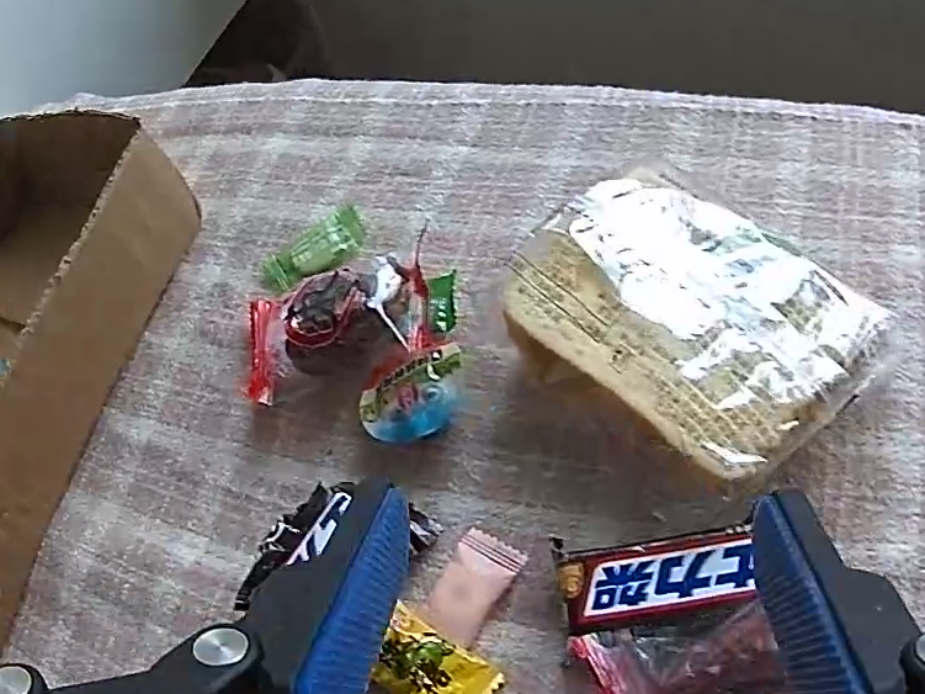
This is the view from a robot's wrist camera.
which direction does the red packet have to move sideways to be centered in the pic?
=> left
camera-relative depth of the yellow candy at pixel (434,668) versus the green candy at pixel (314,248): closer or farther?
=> closer
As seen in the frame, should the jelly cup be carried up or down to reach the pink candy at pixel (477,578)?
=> down
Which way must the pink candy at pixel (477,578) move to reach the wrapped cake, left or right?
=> right
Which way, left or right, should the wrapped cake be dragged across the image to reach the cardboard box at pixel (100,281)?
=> left
